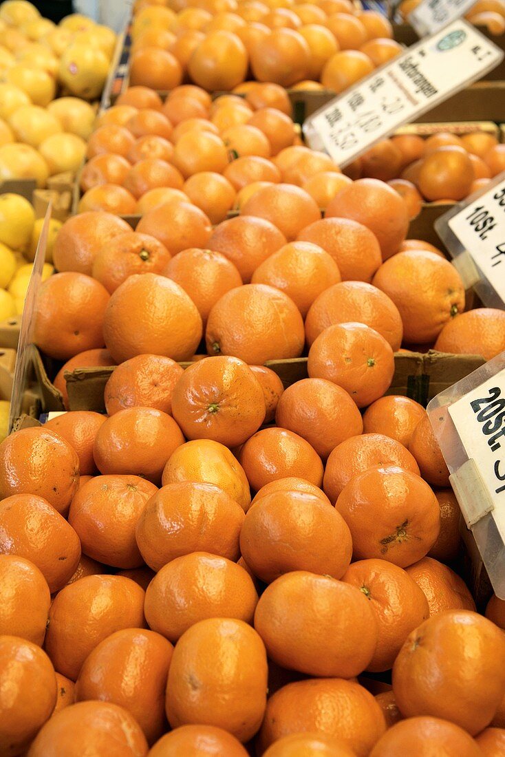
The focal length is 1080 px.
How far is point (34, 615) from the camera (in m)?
0.702
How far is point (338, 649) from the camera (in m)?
0.659
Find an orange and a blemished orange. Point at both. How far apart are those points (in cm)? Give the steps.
Orange: at (133, 669), depth: about 66.4 cm
Blemished orange: at (219, 678), depth: about 63.0 cm
Gap in the image plane: about 5.4 cm
Depth gap = 66.4 - 63.0 = 3.4 cm
Total distance = sqrt(gap in the image plane^2 + depth gap^2) = sqrt(5.4^2 + 3.4^2) = 6.4 cm
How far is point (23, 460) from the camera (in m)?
0.808
